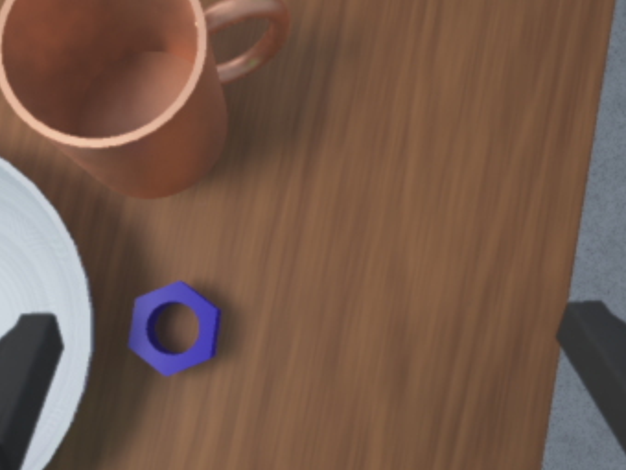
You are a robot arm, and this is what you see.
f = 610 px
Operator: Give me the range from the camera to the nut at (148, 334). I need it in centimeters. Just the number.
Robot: 27.9
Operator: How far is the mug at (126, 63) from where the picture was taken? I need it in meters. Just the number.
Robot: 0.311
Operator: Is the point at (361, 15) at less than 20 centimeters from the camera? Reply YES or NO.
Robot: NO
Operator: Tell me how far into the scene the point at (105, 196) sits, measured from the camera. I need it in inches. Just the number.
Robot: 12.0
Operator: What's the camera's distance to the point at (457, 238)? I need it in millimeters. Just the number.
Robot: 311
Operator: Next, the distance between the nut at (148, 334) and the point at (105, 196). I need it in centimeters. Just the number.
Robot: 7.6
